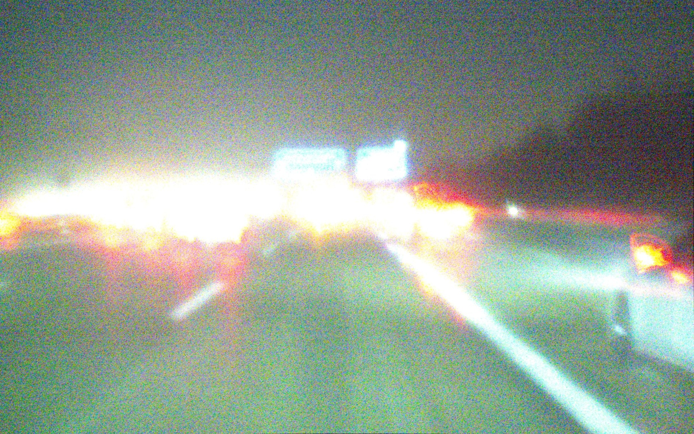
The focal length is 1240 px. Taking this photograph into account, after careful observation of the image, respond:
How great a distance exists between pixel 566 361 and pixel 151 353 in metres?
3.85

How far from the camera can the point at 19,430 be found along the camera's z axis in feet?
26.7

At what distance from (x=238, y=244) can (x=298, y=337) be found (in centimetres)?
1956

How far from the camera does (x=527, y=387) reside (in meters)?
9.74

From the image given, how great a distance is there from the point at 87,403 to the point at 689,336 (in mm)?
4501

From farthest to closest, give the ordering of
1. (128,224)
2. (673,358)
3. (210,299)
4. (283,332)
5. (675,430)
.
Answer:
(128,224)
(210,299)
(283,332)
(673,358)
(675,430)

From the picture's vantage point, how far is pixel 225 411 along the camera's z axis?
8.68 metres

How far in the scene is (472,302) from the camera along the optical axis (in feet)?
58.4

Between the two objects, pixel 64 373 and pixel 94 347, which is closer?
pixel 64 373

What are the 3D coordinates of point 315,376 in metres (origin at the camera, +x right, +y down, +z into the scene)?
(-0.25, 1.36, 10.36)

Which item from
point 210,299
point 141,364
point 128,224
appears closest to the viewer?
point 141,364

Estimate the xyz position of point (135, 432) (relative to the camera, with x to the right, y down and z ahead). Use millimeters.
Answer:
(-1343, 1401, 7944)

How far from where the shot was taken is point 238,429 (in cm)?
811

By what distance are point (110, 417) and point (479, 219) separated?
1297 inches

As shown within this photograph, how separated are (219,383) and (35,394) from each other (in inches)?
58.9

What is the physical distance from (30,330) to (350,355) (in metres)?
4.10

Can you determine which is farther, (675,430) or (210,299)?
(210,299)

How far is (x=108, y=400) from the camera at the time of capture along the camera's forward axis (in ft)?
30.0

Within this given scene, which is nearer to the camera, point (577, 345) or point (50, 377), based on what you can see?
point (50, 377)

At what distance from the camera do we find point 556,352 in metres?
11.8

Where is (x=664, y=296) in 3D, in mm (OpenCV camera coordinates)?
(2513, 653, 9726)

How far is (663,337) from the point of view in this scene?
32.7 ft

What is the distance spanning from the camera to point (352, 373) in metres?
10.6
